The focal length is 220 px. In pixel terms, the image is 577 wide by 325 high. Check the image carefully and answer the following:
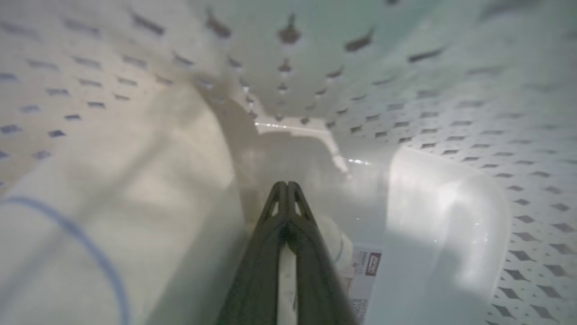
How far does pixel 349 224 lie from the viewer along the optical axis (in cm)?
13.3

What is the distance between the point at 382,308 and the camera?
0.133 m

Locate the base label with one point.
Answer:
(367,266)
